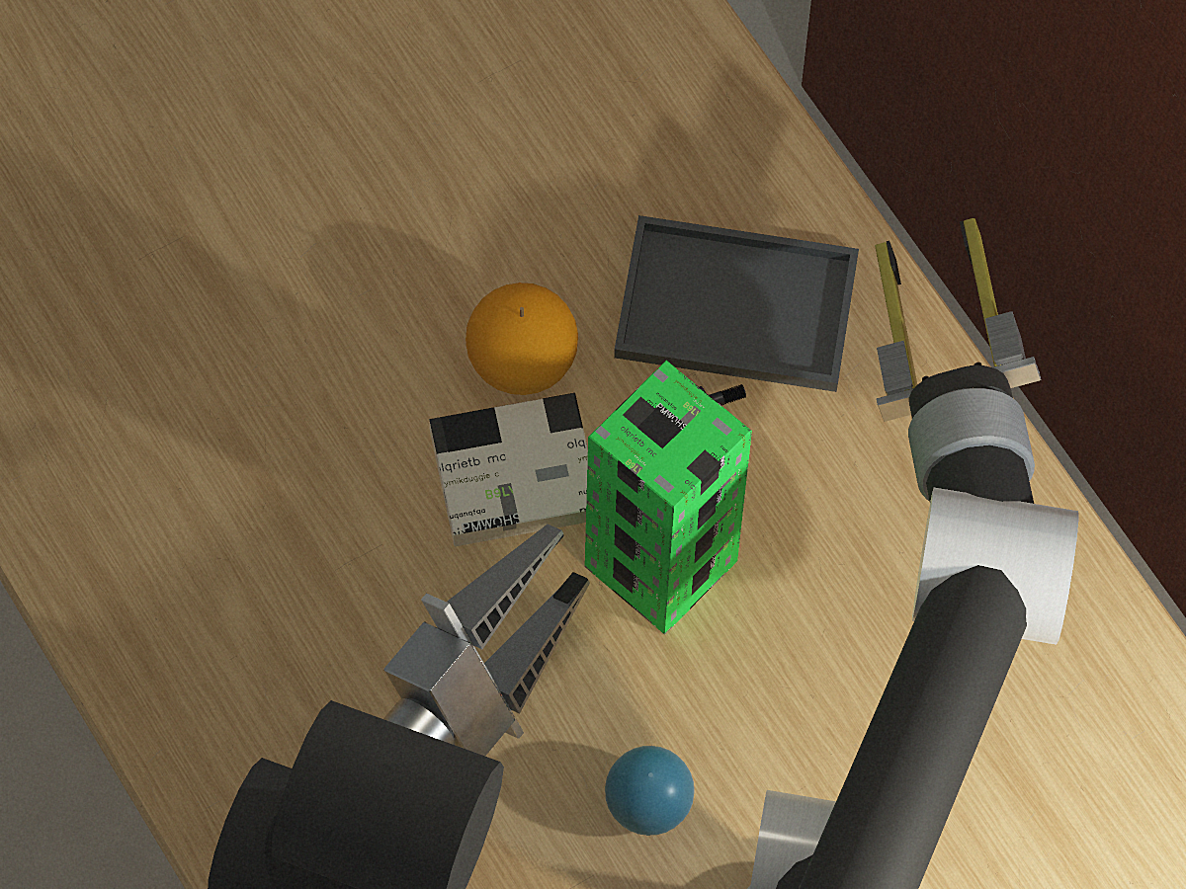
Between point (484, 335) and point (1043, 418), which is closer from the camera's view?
point (484, 335)

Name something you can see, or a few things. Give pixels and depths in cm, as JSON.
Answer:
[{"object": "tray", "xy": [736, 303], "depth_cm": 282.9}, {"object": "ball", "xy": [649, 790], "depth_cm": 262.6}]

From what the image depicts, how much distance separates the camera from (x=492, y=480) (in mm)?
2752

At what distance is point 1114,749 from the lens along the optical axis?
106.32 inches

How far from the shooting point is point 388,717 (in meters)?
2.552

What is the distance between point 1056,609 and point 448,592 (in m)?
0.427

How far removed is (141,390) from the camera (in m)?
2.799

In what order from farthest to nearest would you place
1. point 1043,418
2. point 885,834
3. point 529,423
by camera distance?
point 1043,418 > point 529,423 > point 885,834

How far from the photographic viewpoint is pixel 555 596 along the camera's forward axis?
262.9cm

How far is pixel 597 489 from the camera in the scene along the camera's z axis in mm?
2622

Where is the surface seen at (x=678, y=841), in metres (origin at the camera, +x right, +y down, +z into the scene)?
(0.055, 0.253, 2.670)

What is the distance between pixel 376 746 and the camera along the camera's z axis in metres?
2.251

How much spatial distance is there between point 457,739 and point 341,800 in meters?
0.330

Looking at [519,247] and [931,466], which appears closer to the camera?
[931,466]

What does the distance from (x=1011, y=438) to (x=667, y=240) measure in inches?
13.85

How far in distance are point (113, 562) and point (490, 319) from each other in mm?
295

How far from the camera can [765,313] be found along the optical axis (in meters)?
2.826

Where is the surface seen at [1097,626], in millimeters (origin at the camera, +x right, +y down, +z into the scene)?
(330, 119, 2736)
